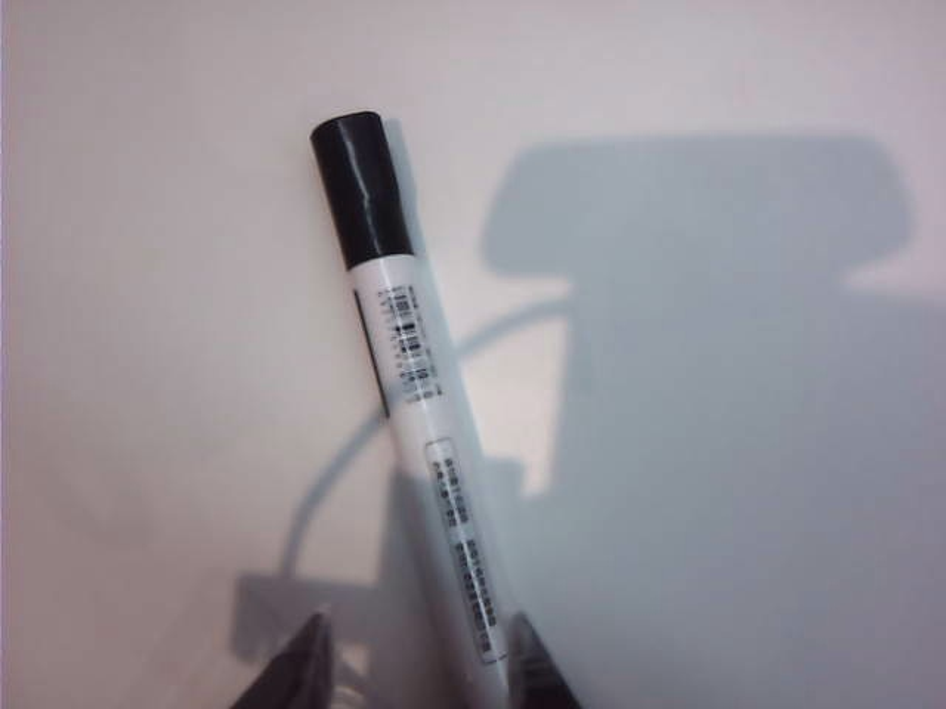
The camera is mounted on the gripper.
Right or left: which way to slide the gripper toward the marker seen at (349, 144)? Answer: left
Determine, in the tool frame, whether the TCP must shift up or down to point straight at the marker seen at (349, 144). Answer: up
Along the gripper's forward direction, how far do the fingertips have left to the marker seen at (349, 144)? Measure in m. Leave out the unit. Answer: 0.077
